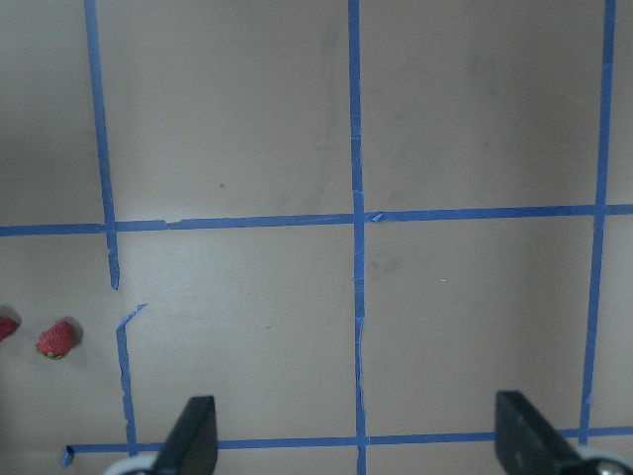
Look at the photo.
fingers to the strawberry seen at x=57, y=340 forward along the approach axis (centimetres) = 27.4
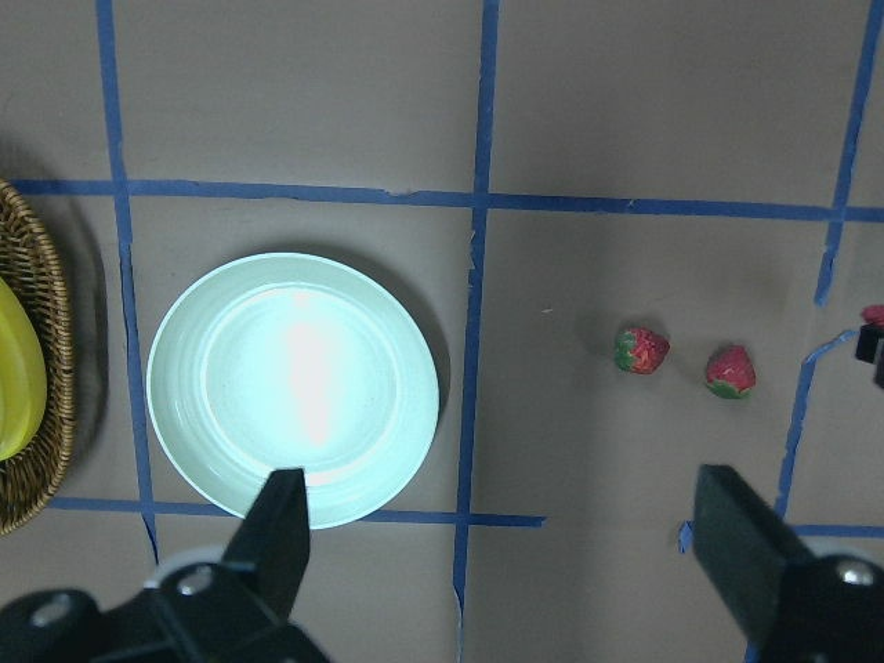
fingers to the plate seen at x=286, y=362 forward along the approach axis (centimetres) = 28.5
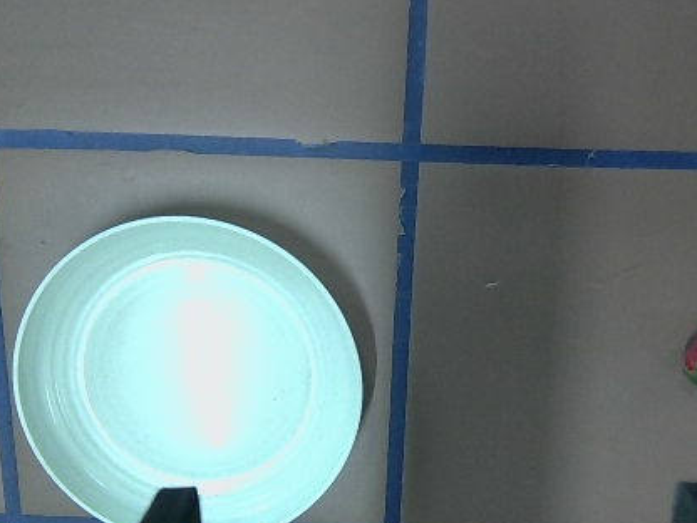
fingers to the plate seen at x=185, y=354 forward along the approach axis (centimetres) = 29.3
